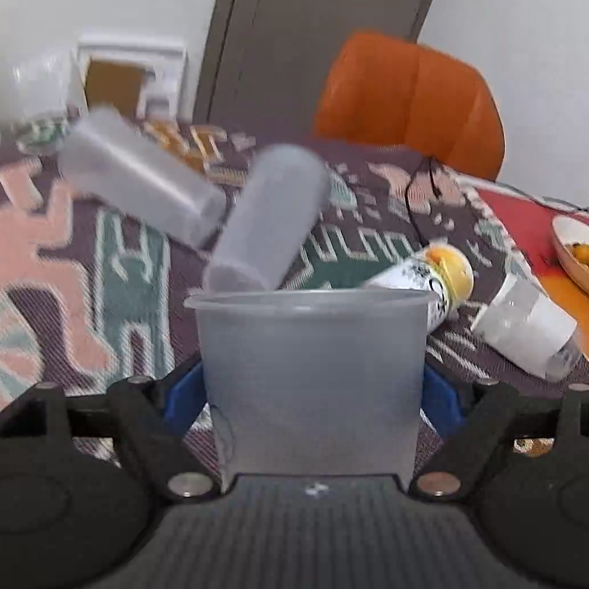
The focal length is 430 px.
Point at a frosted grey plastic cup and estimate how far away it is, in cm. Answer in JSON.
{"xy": [314, 379], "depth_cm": 10.5}
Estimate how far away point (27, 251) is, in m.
0.286
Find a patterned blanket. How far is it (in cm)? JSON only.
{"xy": [29, 281], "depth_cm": 26.6}
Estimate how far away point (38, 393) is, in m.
0.083
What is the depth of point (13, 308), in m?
0.245
